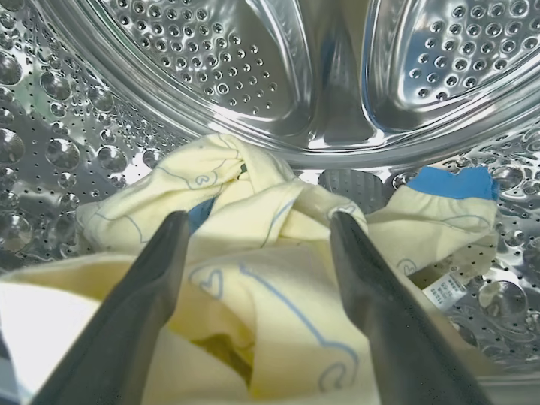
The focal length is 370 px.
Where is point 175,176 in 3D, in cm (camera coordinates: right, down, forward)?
(-6.0, -1.7, 23.4)

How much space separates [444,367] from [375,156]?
0.314m

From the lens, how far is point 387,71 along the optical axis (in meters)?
0.317

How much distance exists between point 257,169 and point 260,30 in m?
0.151

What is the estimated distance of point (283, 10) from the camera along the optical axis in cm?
28.6

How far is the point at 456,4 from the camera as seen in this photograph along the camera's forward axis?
281mm

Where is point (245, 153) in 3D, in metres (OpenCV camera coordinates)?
(-0.015, -0.031, 0.234)

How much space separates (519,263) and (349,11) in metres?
0.214

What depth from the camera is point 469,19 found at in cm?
28.6

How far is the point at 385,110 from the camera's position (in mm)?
344

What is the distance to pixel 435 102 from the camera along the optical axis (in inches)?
13.11

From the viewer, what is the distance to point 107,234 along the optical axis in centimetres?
23.4

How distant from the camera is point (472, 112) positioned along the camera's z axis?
32.4 cm

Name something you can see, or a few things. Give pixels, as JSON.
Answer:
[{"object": "pale yellow clothes", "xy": [260, 282]}]

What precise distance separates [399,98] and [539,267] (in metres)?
0.177
